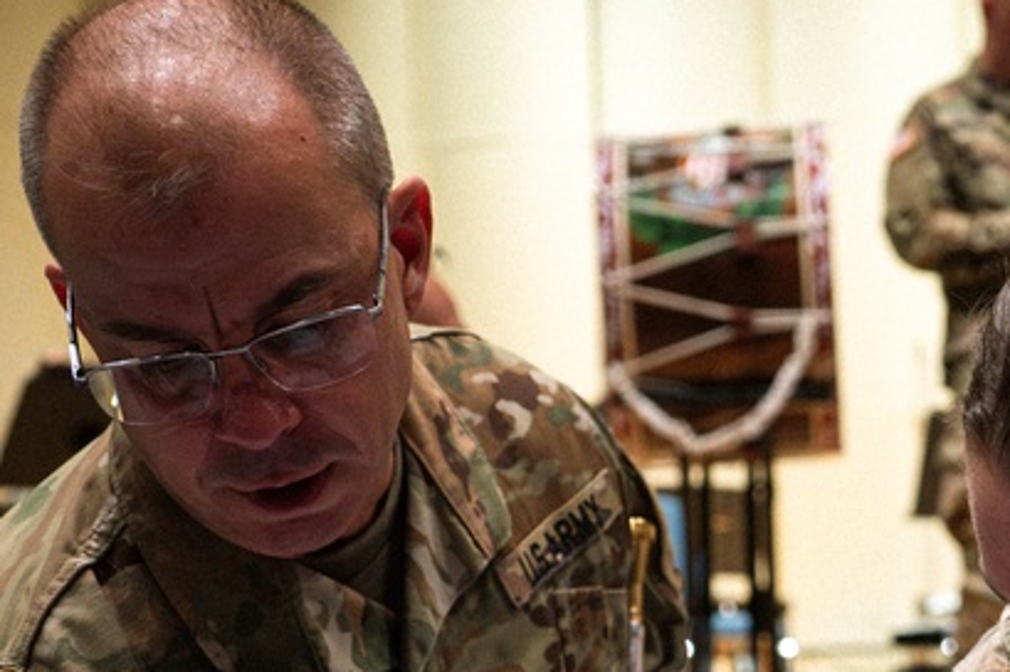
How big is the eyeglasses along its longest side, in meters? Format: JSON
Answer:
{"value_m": 0.15}
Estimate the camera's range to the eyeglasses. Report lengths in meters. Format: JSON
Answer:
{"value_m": 1.79}
